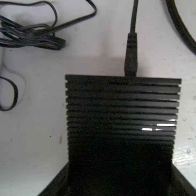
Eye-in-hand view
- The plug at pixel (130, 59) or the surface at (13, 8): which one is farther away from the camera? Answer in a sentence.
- Of the plug at pixel (130, 59) and the surface at (13, 8), the one with the larger depth is the surface at (13, 8).
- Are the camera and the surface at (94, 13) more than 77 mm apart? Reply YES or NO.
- YES
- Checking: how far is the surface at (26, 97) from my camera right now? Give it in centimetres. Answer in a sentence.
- The range from the camera to the surface at (26, 97) is 12.9 cm.
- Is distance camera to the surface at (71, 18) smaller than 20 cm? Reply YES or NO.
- YES
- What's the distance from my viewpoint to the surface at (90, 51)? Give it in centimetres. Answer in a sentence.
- The camera sees the surface at (90, 51) at a depth of 11.4 cm.
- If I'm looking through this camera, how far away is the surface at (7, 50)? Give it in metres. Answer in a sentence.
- The distance from the camera to the surface at (7, 50) is 0.134 m.
